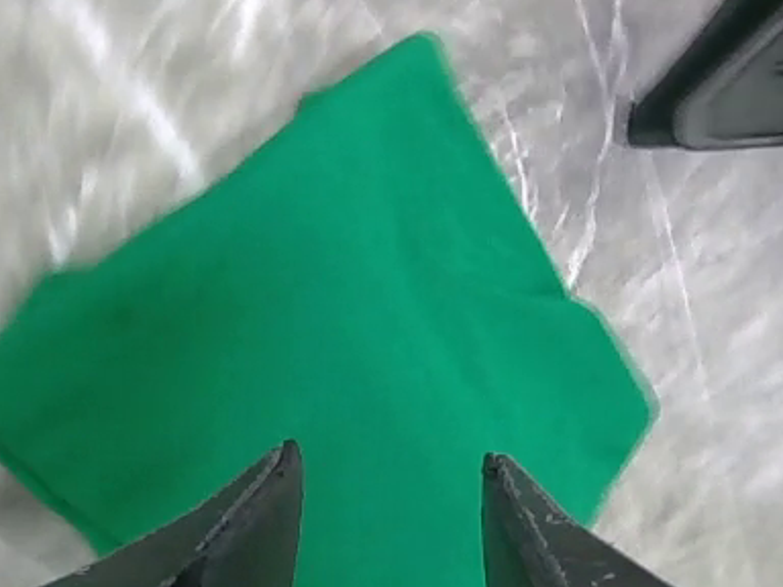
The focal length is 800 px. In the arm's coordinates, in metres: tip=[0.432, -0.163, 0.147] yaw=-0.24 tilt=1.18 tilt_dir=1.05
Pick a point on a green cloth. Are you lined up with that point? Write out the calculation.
Green cloth: at (357, 298)
Going straight down, the gripper lands at: (174, 497)
Gap right in the image ≈ 0.055 m
Gap up in the image ≈ 0.073 m
Image right, in the arm's axes = (cos(yaw), sin(yaw)) = (cos(-0.24), sin(-0.24)) = (0.971, -0.238)
Image up, in the arm's axes = (-sin(yaw), cos(yaw)) = (0.238, 0.971)
Move = gap right × image right + gap up × image up = 0.055 × (0.971, -0.238) + 0.073 × (0.238, 0.971) = (0.071, 0.058) m
Goal = tip + move = (0.432, -0.163) + (0.071, 0.058) = (0.503, -0.105) m
Distance to move = √(0.071² + 0.058²) = 0.092 m
Lined up (within 0.02 m)? 0.092 ≥ 0.02, so no
